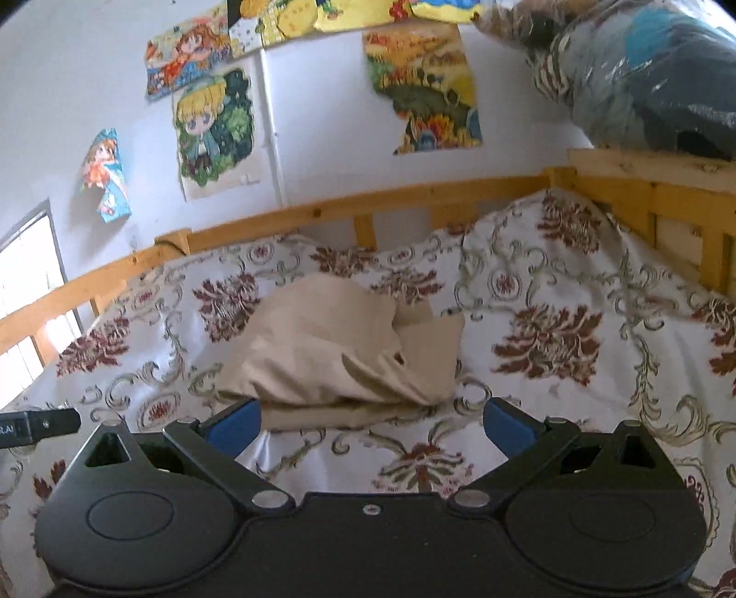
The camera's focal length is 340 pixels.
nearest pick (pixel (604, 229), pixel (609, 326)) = pixel (609, 326)
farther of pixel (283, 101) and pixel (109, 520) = pixel (283, 101)
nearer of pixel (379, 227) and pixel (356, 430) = pixel (356, 430)
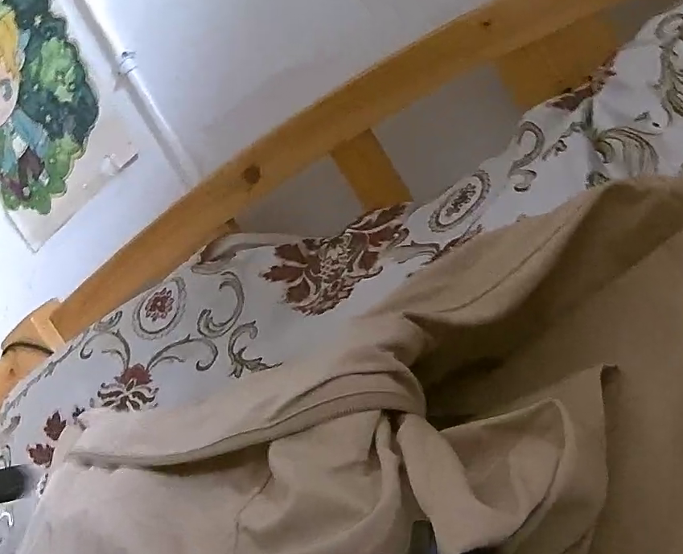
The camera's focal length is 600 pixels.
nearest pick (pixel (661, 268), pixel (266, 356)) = pixel (661, 268)
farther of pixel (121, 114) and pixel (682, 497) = pixel (121, 114)
